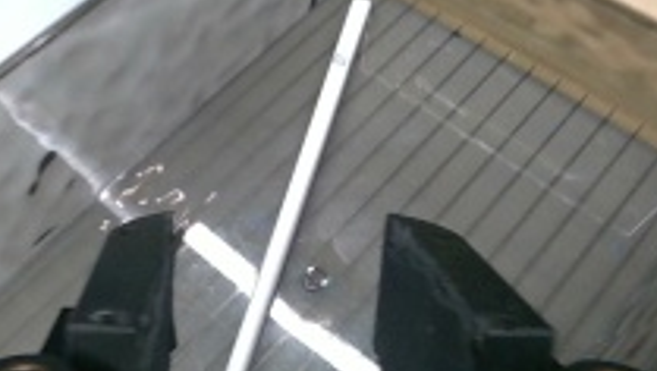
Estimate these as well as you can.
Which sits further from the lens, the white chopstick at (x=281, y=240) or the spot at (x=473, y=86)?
Farther: the spot at (x=473, y=86)
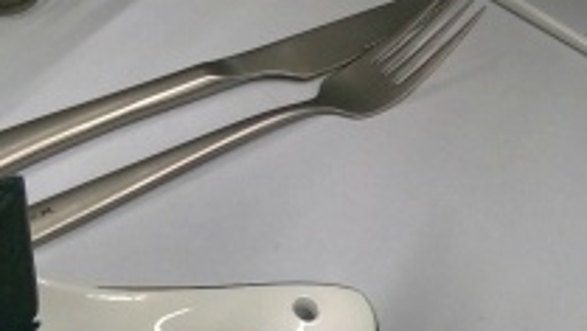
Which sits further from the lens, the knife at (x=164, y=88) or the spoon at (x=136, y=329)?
Farther: the knife
